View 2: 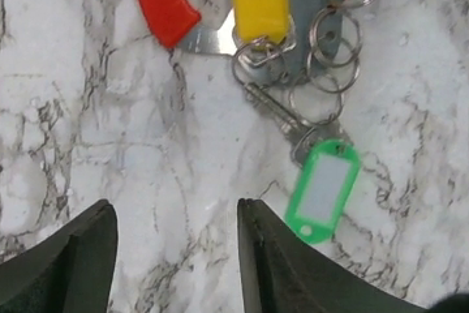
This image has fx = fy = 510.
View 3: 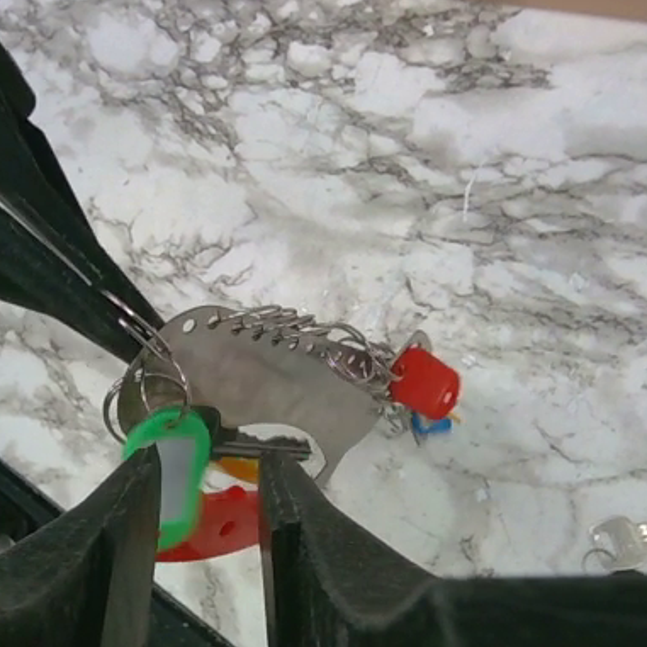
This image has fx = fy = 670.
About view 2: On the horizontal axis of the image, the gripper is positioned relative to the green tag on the left.
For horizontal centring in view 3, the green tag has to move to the right.
